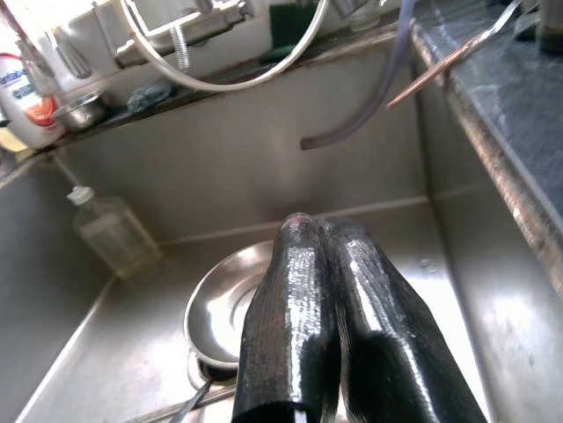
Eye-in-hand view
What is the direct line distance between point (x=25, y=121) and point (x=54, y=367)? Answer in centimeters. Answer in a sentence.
The distance from point (x=25, y=121) to point (x=54, y=367) is 34.4 cm.
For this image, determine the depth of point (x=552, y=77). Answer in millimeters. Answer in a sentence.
Point (x=552, y=77) has a depth from the camera of 174 mm.
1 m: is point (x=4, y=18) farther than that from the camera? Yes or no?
no
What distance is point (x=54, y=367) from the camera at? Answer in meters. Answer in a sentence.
From the lens, point (x=54, y=367) is about 0.477 m away.
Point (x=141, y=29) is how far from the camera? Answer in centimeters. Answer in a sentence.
Measured from the camera, point (x=141, y=29) is 41.4 cm away.
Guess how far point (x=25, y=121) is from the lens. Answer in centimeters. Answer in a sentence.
From the lens, point (x=25, y=121) is about 49.1 cm away.
